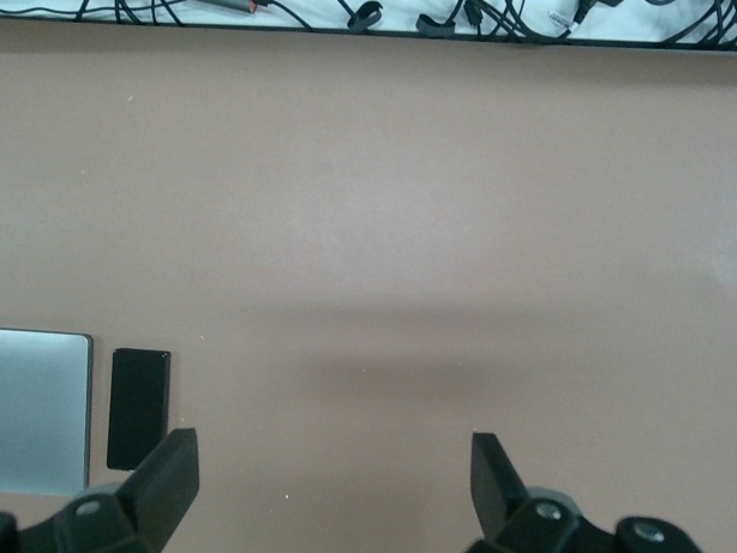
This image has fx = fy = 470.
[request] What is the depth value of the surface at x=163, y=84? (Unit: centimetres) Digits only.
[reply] 58.4
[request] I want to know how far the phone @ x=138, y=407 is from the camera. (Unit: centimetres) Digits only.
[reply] 60.1
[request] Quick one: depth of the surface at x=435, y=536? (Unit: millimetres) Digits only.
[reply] 599
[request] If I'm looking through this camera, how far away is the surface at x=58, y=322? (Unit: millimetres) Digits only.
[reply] 602
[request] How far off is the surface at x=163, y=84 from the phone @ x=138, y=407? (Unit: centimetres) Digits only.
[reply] 41.6
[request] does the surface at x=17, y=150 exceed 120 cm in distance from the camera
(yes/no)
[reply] No.
